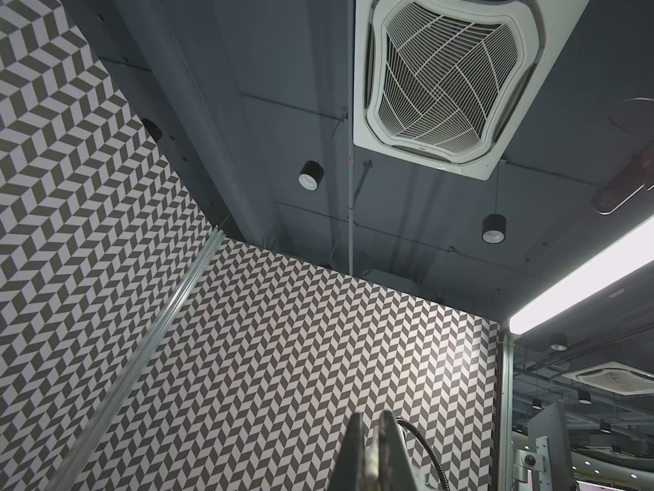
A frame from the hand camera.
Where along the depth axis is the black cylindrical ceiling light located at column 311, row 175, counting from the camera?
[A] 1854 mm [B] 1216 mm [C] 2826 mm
A
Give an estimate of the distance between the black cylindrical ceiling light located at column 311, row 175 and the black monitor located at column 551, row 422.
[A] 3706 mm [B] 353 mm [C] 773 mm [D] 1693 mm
D
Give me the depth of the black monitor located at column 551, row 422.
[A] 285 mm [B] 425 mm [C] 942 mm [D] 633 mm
D
